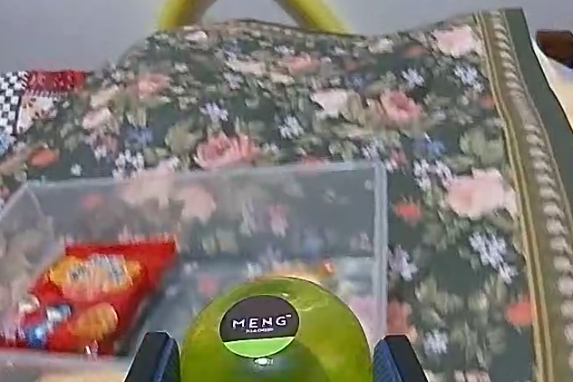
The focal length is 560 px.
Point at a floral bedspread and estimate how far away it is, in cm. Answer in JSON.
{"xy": [506, 299], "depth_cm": 30.6}
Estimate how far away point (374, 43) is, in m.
0.721
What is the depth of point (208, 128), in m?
0.495
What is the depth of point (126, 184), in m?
0.356
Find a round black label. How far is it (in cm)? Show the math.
Pixel: (259, 324)
Edge pixels: (219, 326), (298, 326)
Apparent size = 298 - 219 = 79 px
True size ≈ 1.6 cm
Distance from the camera = focal length * true size / apparent size = 560 * 1.6 / 79 = 11.3 cm
